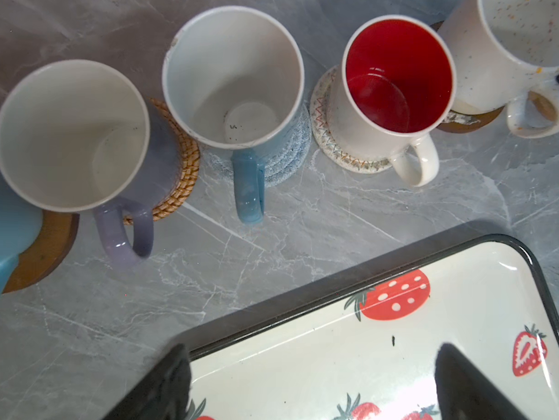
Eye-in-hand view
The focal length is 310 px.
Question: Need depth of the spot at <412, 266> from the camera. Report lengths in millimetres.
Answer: 262 mm.

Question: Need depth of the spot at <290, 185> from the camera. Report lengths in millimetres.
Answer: 286 mm.

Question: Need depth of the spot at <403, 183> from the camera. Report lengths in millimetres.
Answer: 285 mm.

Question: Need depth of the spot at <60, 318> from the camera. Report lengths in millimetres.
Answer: 281 mm.

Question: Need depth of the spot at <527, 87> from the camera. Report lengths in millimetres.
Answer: 203 mm.

